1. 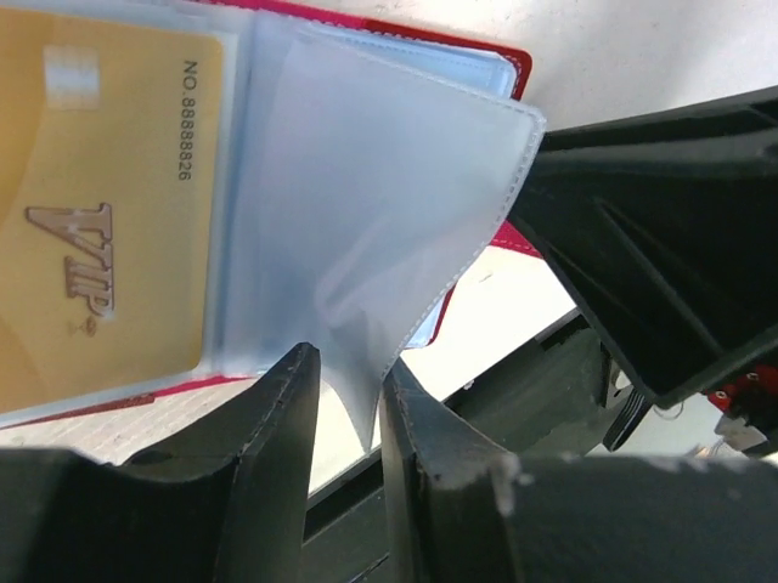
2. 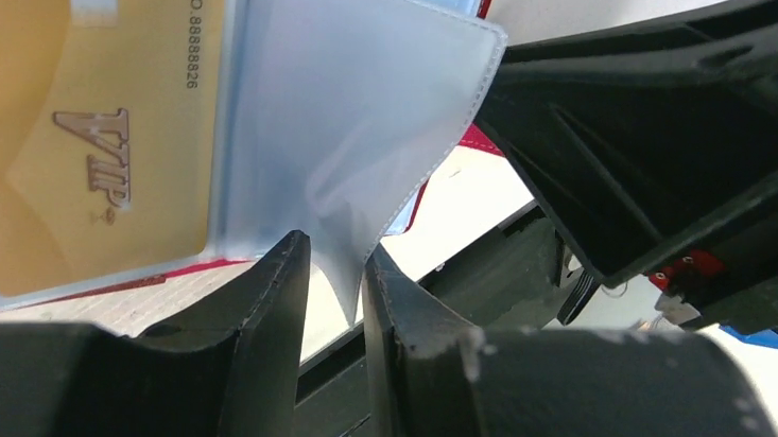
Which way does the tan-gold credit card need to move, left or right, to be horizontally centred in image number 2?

Right

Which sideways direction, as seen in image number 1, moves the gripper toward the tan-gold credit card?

Left

